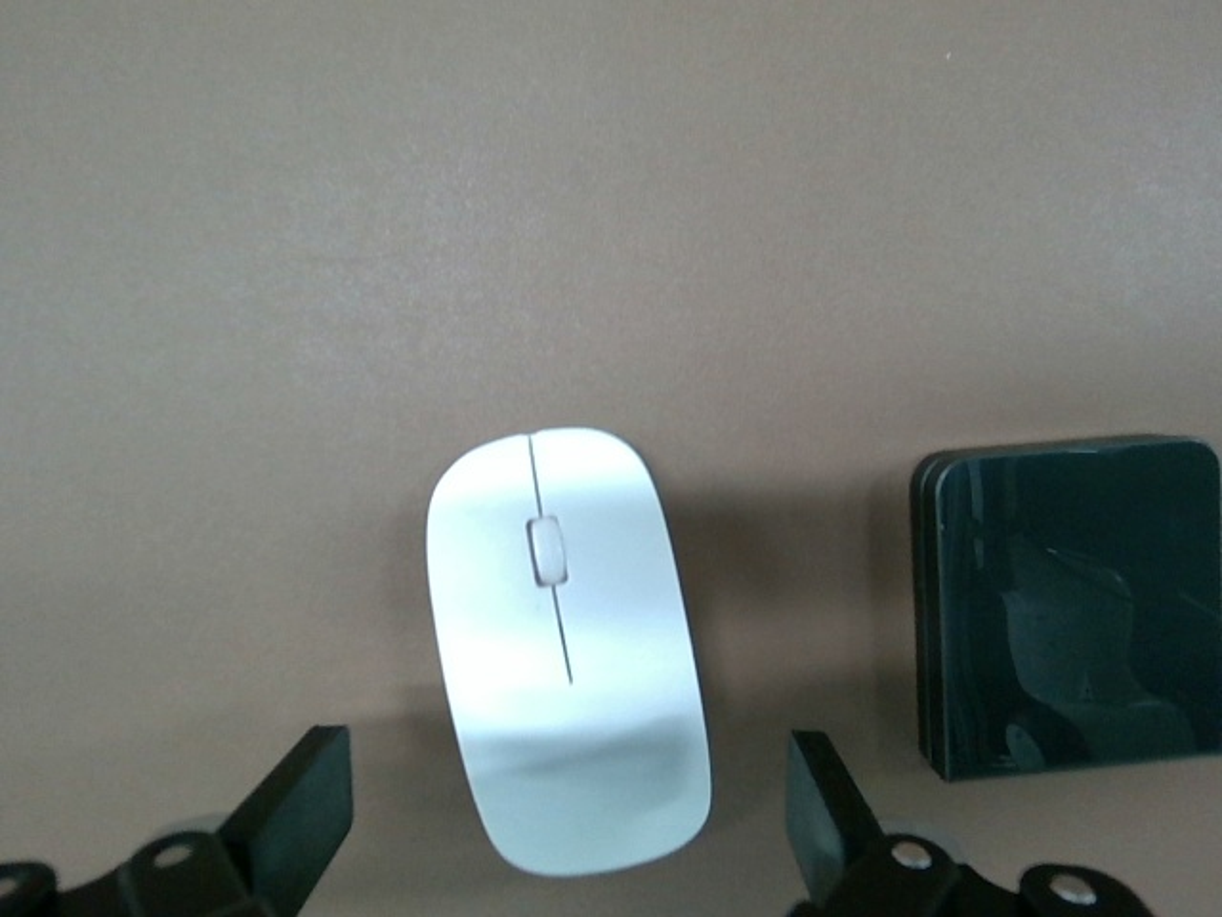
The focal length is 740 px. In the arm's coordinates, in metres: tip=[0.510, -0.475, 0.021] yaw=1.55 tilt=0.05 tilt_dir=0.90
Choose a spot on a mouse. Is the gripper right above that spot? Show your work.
Mouse: pixel (566, 650)
Where the gripper would land: (571, 718)
Offset right in the picture ≈ -0.001 m
Offset up in the picture ≈ 0.017 m
Picture right, in the arm's axes = (cos(yaw), sin(yaw)) = (cos(1.55), sin(1.55)) = (0.021, 1.000)
Picture up, in the arm's axes = (-sin(yaw), cos(yaw)) = (-1.000, 0.021)
Move = offset right × picture right + offset up × picture up = -0.001 × (0.021, 1.000) + 0.017 × (-1.000, 0.021) = (-0.017, -0.001) m
New position = tip + move = (0.510, -0.475) + (-0.017, -0.001) = (0.493, -0.476) m
Length of the move = √((-0.017)² + (-0.001)²) = 0.017 m
Lined up (within 0.02 m)? 0.017 < 0.02, so yes
